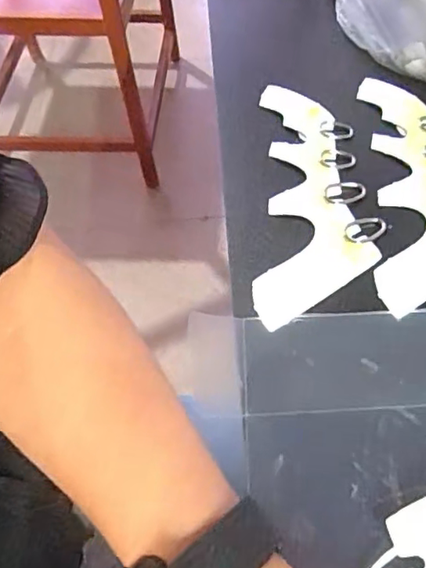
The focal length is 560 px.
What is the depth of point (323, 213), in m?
0.408
